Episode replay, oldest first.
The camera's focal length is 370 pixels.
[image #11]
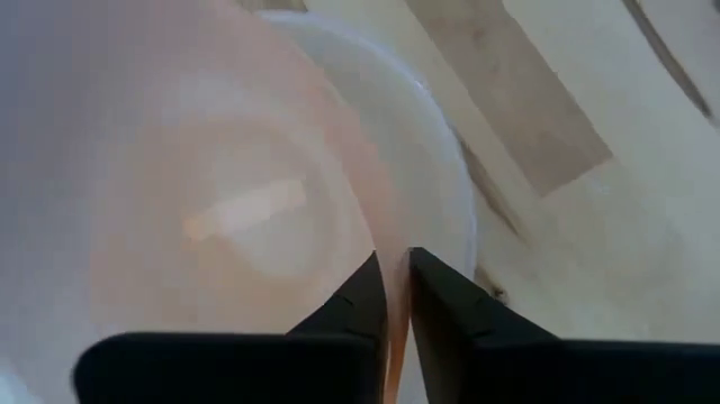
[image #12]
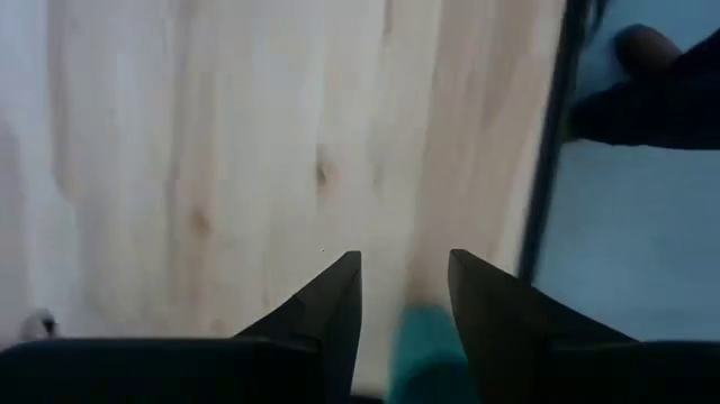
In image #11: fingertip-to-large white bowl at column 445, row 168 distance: 0.12 m
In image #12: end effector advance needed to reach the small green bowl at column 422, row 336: 0.14 m
